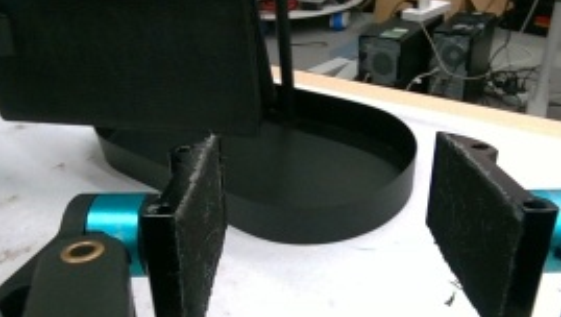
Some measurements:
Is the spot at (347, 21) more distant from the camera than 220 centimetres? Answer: yes
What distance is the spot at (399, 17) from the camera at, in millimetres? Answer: 1750 millimetres
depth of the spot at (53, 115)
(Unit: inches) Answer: 12.2 inches
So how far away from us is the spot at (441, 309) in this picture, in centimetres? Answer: 23.1 centimetres
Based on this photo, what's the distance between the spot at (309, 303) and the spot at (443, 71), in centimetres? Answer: 159.5 centimetres
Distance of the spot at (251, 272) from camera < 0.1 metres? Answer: no
